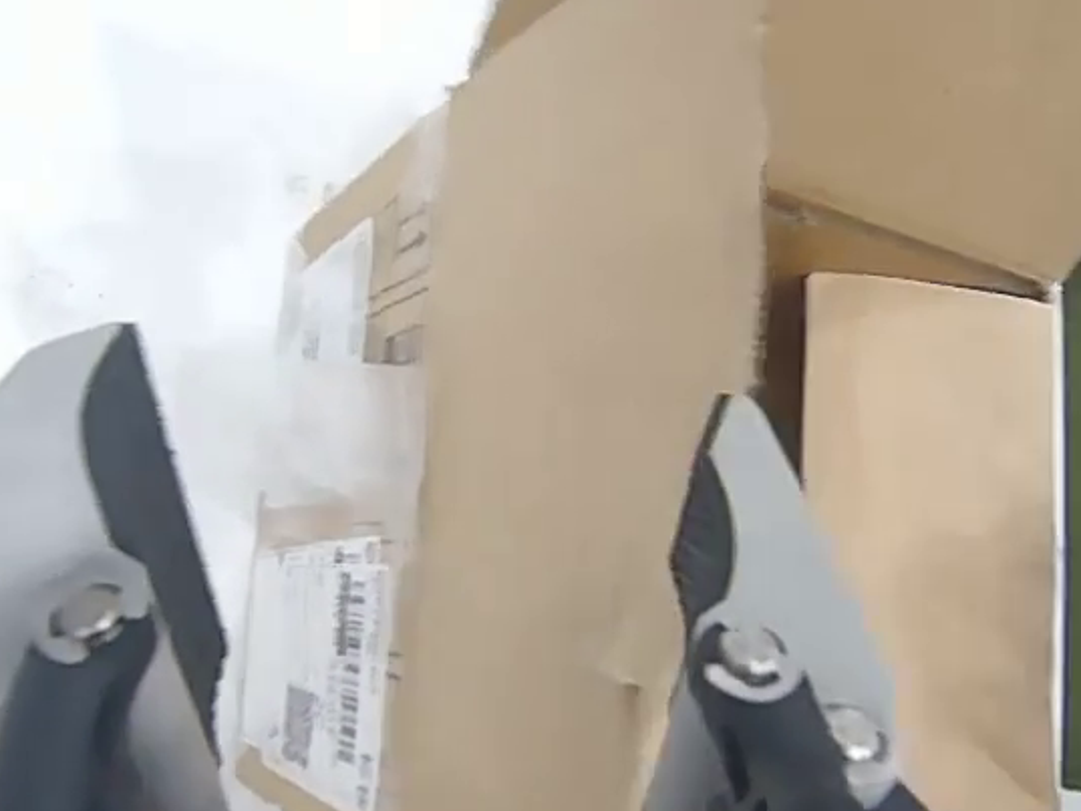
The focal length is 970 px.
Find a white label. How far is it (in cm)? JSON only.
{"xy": [311, 691], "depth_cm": 32.8}
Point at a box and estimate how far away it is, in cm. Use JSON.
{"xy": [794, 129], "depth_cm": 32.8}
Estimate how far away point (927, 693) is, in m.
0.39
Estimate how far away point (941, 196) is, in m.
0.36
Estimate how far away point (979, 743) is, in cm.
39.1
